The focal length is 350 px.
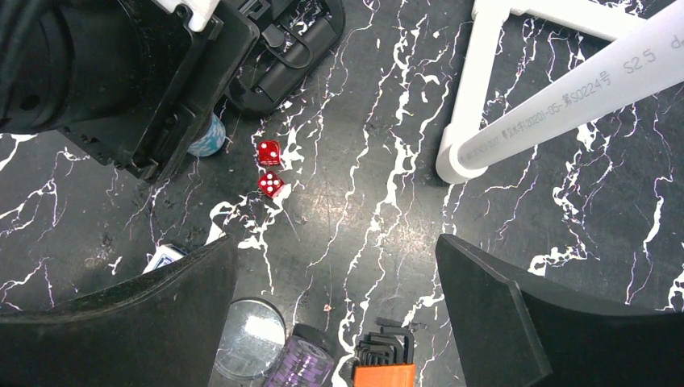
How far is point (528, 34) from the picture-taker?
0.352 m

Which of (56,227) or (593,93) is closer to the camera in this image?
(593,93)

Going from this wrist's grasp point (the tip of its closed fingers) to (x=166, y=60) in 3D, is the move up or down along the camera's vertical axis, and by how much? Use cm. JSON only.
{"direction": "up", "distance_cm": 7.7}

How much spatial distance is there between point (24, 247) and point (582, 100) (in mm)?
406

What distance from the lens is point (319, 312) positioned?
300 millimetres

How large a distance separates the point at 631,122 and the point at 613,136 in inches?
1.05

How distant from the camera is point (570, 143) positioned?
1.110ft

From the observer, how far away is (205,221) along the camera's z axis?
0.304m

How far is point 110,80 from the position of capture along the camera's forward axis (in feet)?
0.435

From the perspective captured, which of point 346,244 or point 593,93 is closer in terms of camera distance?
point 593,93

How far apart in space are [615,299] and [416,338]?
0.625ft

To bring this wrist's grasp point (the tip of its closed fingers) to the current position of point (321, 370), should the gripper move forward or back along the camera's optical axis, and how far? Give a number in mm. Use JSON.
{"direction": "forward", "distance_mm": 109}

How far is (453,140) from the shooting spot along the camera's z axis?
295 mm

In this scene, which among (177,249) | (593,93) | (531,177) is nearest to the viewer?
(593,93)

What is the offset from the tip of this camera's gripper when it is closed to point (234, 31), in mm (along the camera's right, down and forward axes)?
(-47, -94, 9)

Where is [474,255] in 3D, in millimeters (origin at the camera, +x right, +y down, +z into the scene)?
(43, 19, 113)

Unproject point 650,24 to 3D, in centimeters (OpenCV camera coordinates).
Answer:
(10.5, -5.9, 11.9)

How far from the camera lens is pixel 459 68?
34.1 cm

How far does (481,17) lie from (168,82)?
0.966 ft

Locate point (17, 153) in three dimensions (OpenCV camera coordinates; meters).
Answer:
(-0.283, -0.038, 0.301)

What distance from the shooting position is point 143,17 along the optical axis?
0.463ft

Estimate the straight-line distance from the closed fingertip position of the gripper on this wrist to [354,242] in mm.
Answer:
163

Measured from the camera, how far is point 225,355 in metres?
0.285

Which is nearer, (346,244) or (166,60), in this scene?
(166,60)

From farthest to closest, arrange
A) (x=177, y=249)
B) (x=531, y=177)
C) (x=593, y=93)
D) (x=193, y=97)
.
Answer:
(x=531, y=177), (x=177, y=249), (x=193, y=97), (x=593, y=93)

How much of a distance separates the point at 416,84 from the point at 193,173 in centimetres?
22.3

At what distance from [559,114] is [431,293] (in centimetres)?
19.2
